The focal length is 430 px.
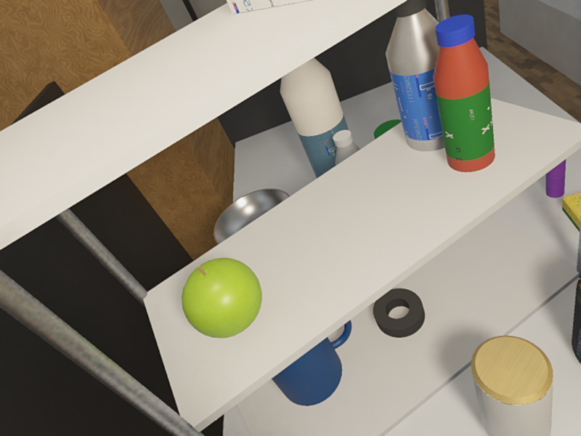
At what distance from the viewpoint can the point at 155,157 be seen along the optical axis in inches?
50.95

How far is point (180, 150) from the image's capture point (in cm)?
128.5

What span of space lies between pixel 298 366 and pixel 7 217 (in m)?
0.356

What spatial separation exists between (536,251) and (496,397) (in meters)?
0.287

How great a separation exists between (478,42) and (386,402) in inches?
35.69

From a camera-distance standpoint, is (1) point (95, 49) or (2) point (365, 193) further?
(1) point (95, 49)

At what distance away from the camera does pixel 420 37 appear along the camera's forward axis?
40.2cm

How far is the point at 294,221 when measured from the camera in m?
0.476

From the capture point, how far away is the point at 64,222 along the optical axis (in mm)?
398

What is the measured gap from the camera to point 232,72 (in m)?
0.246

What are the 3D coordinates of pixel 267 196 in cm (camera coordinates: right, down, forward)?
(-4.7, -4.4, 88.0)

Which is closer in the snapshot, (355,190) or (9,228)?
(9,228)

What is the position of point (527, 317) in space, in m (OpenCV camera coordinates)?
(0.294, 0.124, 0.532)

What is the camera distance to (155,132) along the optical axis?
0.223m

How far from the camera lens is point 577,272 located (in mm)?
544

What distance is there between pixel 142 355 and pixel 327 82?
756 mm

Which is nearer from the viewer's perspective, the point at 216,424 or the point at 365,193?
the point at 365,193
